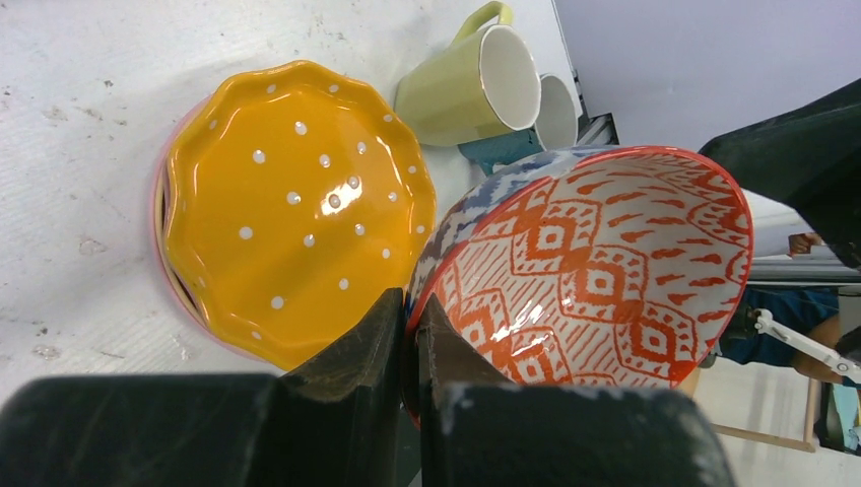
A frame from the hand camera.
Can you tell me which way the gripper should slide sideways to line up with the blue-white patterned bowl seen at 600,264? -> right
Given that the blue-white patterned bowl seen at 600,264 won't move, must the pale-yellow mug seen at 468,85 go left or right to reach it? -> right
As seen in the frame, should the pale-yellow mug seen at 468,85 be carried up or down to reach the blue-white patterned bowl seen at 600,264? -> down
